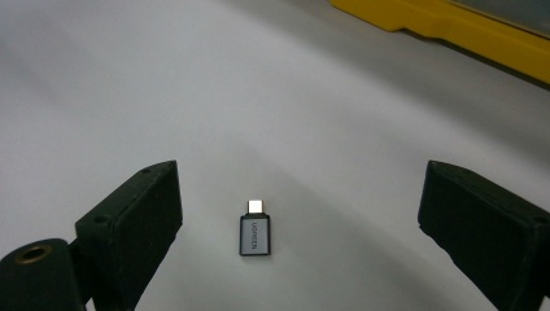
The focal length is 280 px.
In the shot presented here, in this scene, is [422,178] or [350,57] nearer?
[422,178]

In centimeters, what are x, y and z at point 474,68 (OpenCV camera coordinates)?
(12.5, -5.5, 17.4)

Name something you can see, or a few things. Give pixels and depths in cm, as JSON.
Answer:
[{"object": "small grey USB adapter", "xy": [256, 232], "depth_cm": 13.2}]

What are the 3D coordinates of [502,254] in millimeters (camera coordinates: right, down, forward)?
(52, 23, 64)

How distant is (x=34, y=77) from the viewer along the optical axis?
0.194 metres

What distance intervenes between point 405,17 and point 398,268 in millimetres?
149

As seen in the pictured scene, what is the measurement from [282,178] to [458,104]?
4.41 inches

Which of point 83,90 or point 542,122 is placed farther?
point 83,90

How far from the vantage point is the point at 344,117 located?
0.534ft

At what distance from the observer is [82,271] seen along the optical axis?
60mm

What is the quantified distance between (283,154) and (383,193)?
5.5cm

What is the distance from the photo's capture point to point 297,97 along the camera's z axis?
0.563 feet

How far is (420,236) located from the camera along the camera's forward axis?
0.424 ft

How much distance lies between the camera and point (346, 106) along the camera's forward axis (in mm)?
166

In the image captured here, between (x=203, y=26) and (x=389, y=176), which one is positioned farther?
(x=203, y=26)

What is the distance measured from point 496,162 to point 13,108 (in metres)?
0.288

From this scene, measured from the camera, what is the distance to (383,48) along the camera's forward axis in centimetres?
18.7

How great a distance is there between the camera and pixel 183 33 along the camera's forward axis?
206 millimetres
